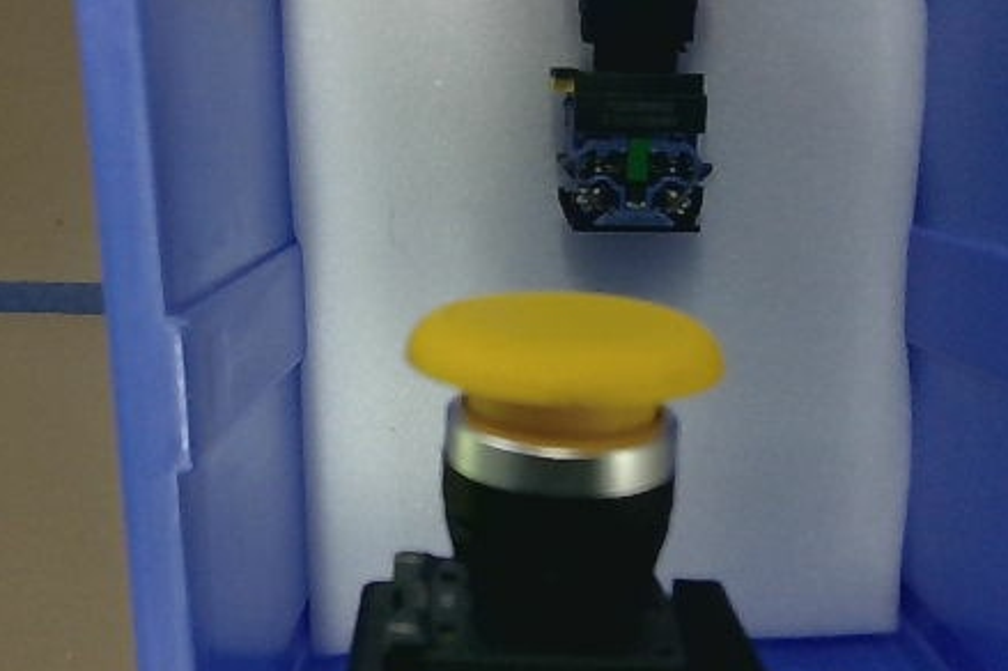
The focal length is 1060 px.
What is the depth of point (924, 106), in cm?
28.5
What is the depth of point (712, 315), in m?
0.297
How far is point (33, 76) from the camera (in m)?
0.323
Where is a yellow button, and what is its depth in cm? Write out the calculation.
Position in the image: (598, 359)
Edge pixels: (407, 349), (721, 371)
Size in the image = √((721 - 407)² + (371 - 349)²) = 315 px
Actual size ≈ 4.3 cm
Depth = focal length · actual size / size in the image = 1060 · 4.3 / 315 = 14.5 cm
